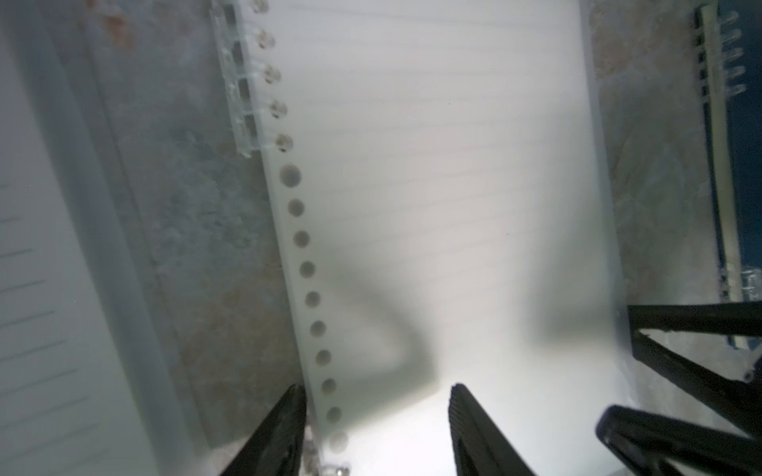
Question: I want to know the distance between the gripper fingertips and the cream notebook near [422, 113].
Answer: approximately 100 millimetres

